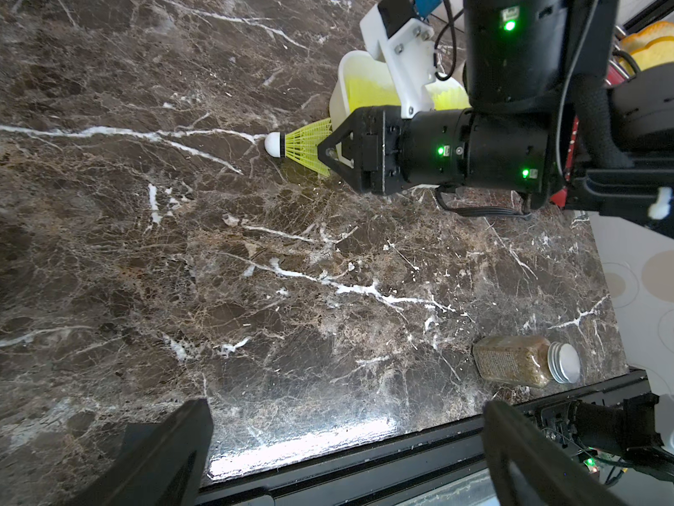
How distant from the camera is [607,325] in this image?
59.1cm

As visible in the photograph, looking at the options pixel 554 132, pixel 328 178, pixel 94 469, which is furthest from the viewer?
pixel 328 178

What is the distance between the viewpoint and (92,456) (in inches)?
8.91

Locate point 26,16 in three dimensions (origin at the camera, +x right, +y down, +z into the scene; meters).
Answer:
(-0.295, -0.211, 0.278)

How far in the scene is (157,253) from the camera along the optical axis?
0.277 metres

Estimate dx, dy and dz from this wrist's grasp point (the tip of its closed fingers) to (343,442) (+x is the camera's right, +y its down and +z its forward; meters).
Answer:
(0.004, 0.143, 0.212)

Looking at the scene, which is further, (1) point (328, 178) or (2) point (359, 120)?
(1) point (328, 178)

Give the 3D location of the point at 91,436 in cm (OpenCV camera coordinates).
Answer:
(-19.4, 13.6, 22.9)

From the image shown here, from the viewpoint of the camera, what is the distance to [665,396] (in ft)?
1.208

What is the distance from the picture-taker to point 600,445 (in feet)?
1.359

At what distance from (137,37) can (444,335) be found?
0.506 metres

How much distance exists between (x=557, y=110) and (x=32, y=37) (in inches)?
17.53

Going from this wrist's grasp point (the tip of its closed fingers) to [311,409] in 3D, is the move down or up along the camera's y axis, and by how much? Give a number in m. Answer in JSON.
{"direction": "down", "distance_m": 0.105}

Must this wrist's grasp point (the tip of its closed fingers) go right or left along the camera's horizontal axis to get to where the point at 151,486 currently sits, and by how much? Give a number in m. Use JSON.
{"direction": "left", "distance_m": 0.047}

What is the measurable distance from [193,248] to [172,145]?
10.8 cm

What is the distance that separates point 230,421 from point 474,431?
0.320 m

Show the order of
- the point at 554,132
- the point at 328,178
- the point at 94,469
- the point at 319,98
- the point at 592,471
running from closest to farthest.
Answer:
1. the point at 554,132
2. the point at 94,469
3. the point at 328,178
4. the point at 319,98
5. the point at 592,471

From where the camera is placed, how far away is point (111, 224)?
0.267 m

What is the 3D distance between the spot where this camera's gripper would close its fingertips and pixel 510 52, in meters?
0.178

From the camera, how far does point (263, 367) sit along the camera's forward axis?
292 mm

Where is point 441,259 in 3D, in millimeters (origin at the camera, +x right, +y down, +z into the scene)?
(162, 9, 431)

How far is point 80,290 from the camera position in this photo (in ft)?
0.810

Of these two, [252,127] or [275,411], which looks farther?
[252,127]

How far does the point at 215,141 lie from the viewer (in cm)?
32.7

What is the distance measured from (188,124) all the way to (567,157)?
34.8 centimetres

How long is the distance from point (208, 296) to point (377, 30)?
0.890ft

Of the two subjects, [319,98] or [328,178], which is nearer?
[328,178]
